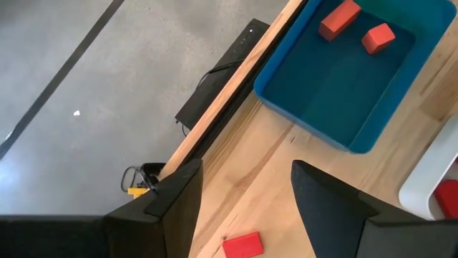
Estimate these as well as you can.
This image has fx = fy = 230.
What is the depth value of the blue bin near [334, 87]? Approximately 38.9 centimeters.
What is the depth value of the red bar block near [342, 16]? Approximately 37.3 centimeters.
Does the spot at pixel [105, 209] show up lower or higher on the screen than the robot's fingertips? Lower.
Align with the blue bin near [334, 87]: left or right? Right.
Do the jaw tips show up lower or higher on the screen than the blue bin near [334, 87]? Lower.
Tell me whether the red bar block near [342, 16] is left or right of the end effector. Right.
